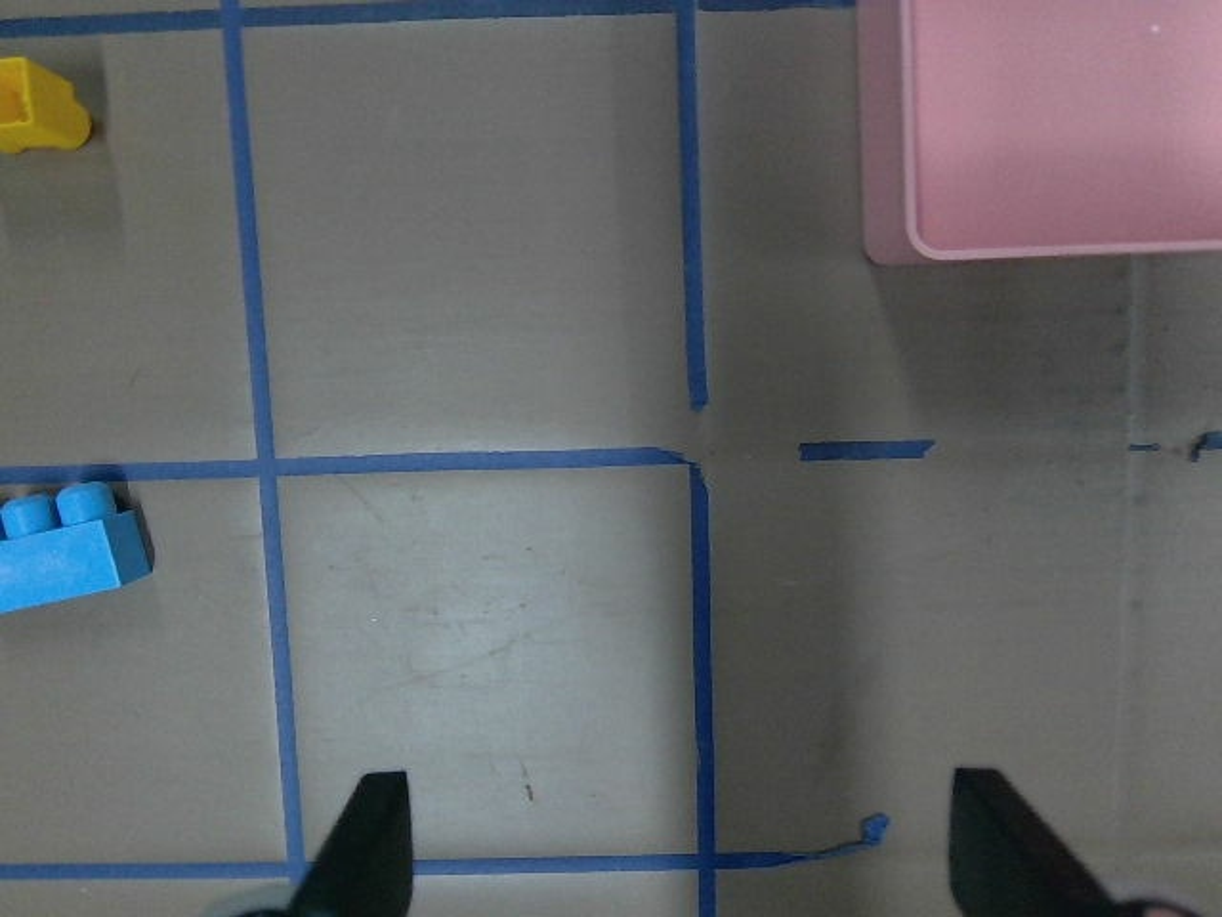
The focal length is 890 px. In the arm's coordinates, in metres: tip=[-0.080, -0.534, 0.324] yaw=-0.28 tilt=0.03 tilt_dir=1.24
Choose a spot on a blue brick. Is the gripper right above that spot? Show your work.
Blue brick: pixel (69, 549)
Where the gripper would land: (642, 513)
Error right in the image ≈ -0.302 m
Error up in the image ≈ -0.008 m
Image right, in the arm's axes = (cos(yaw), sin(yaw)) = (cos(-0.28), sin(-0.28)) = (0.961, -0.276)
Image up, in the arm's axes = (-sin(yaw), cos(yaw)) = (0.276, 0.961)
Move = error right · image right + error up · image up = -0.302 · (0.961, -0.276) + (-0.008) · (0.276, 0.961) = (-0.292, 0.076) m
New position = tip + move = (-0.080, -0.534) + (-0.292, 0.076) = (-0.372, -0.458) m
Length of the move = √((-0.292)² + 0.076²) = 0.302 m
Lined up (within 0.02 m)? 0.302 ≥ 0.02, so no
